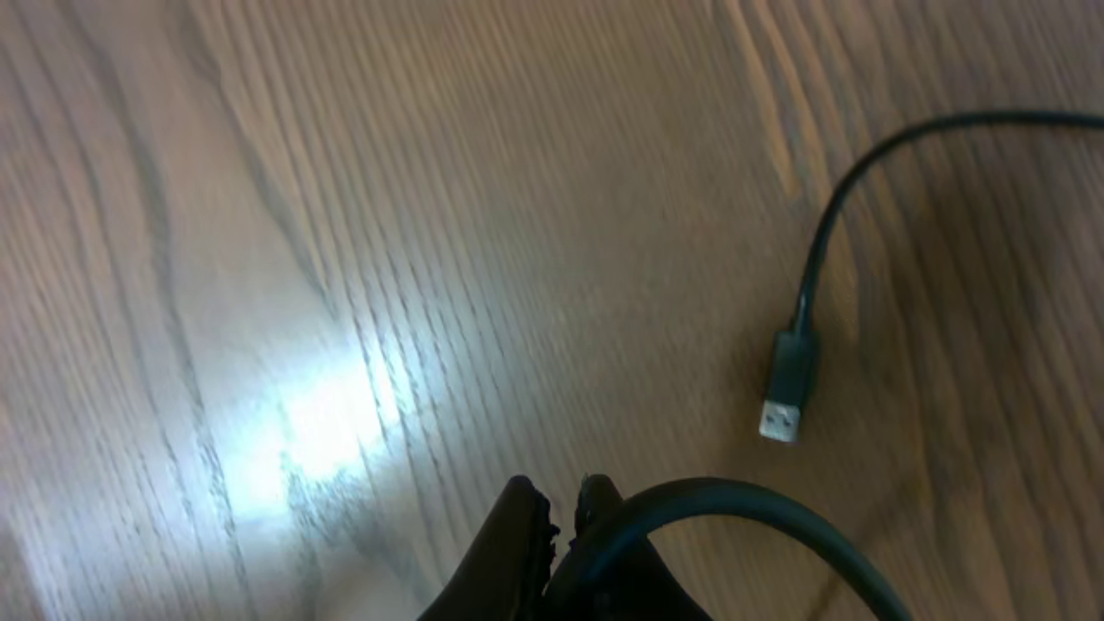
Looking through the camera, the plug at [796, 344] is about 0.208m away.
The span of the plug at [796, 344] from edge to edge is 0.016m.
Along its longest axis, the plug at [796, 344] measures 0.040m.
